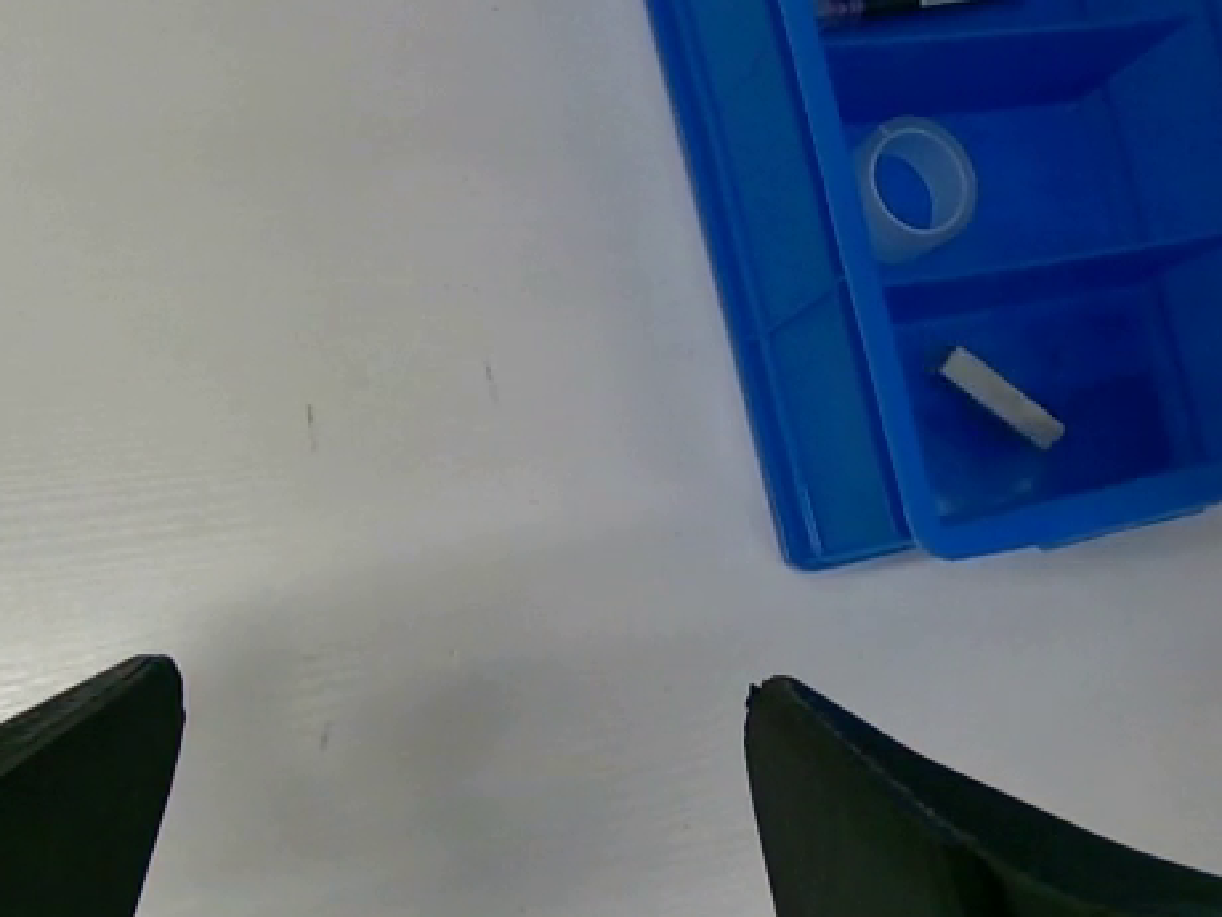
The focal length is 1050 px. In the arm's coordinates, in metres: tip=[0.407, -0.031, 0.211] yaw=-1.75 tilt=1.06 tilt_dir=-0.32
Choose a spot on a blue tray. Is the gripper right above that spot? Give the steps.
Blue tray: pixel (1140, 277)
Spot straight below the gripper: (341, 718)
Error right in the image ≈ 0.307 m
Error up in the image ≈ 0.174 m
Image right, in the arm's axes = (cos(yaw), sin(yaw)) = (cos(-1.75), sin(-1.75)) = (-0.178, -0.984)
Image up, in the arm's axes = (-sin(yaw), cos(yaw)) = (0.984, -0.178)
Move = error right × image right + error up × image up = 0.307 × (-0.178, -0.984) + 0.174 × (0.984, -0.178) = (0.117, -0.333) m
Target = tip + move = (0.407, -0.031) + (0.117, -0.333) = (0.524, -0.364) m
Distance to move = √(0.117² + (-0.333)²) = 0.353 m
Lined up (within 0.02 m)? 0.353 ≥ 0.02, so no
